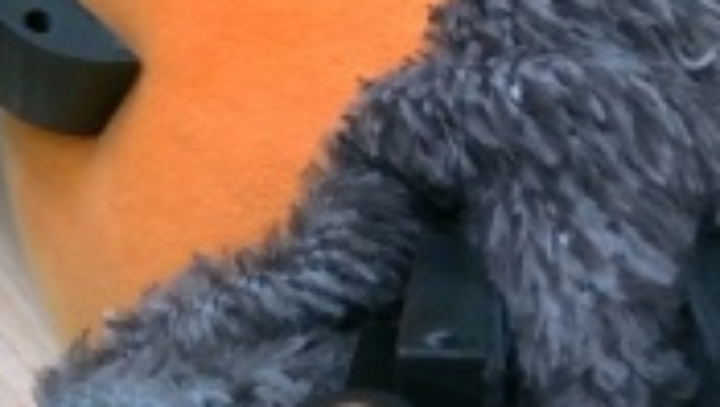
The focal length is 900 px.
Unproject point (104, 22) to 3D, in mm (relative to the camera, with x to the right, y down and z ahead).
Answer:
(-39, -28, 145)

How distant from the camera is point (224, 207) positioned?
0.368 feet

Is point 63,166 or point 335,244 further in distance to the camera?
point 63,166

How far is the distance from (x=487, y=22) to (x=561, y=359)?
1.27 inches

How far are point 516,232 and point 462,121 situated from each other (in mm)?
11

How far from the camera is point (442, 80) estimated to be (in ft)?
0.277

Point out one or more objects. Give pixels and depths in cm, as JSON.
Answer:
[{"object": "sock", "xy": [639, 71], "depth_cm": 8.1}]

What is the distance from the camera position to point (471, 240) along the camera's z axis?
0.280ft

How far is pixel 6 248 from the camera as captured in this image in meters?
0.215

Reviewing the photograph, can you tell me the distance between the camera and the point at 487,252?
0.271 ft

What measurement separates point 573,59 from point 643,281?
2.1 centimetres

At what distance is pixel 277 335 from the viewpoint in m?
0.092

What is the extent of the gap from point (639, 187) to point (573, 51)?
0.046 feet

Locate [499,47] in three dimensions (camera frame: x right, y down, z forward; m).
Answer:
(0.013, -0.015, 0.083)

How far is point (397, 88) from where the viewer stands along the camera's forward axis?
0.088 metres

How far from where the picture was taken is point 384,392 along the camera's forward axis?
7.0cm

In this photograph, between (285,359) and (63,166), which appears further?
(63,166)

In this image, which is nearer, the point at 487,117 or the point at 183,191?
the point at 487,117
